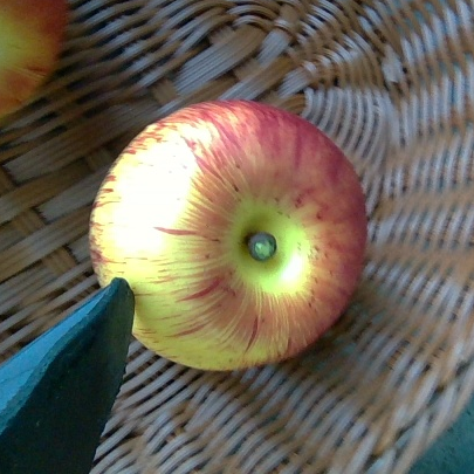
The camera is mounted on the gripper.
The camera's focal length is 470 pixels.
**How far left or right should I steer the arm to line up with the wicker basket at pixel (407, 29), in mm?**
right 44

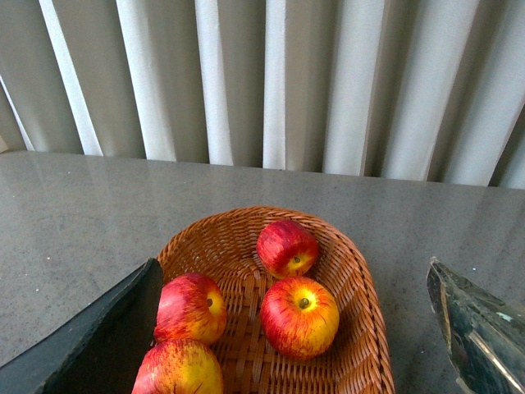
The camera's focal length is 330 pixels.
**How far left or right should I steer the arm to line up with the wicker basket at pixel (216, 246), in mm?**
left 68

